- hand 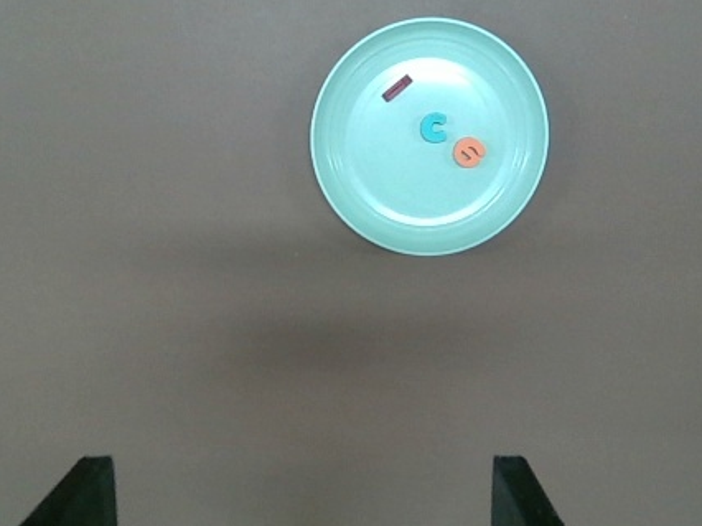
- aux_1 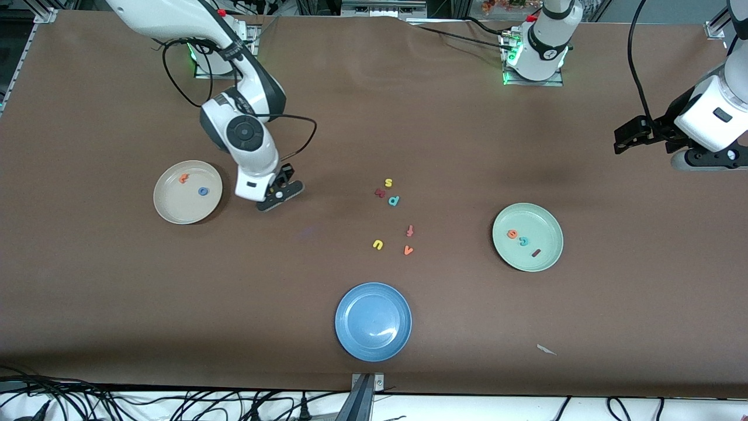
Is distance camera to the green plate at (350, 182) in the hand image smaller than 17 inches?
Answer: no
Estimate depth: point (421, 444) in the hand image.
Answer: It's about 24.4 inches away.
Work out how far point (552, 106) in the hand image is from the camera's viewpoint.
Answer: That's 21.3 inches.
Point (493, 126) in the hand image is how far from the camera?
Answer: 21.1 inches, roughly.
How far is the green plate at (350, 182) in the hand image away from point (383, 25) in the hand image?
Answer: It's about 5.3 inches.
